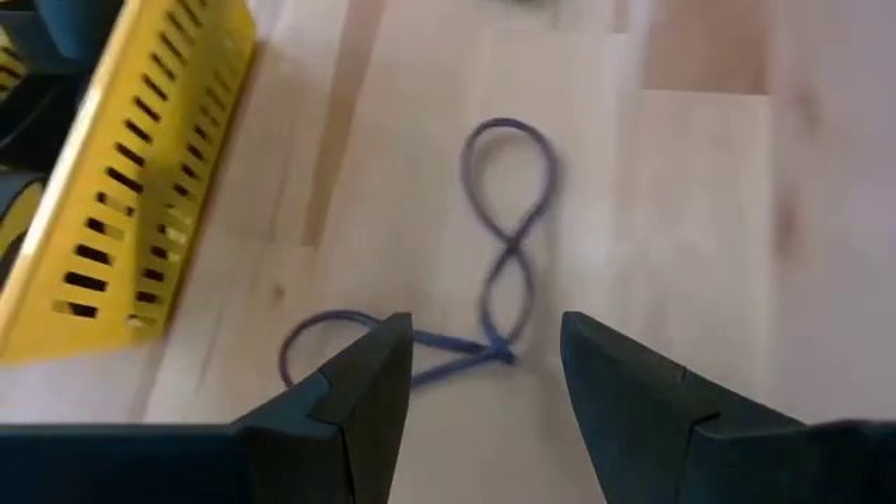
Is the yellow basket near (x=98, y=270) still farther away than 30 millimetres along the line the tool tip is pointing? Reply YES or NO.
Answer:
NO
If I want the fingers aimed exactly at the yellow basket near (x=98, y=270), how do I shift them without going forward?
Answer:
102 millimetres left, then 11 millimetres up
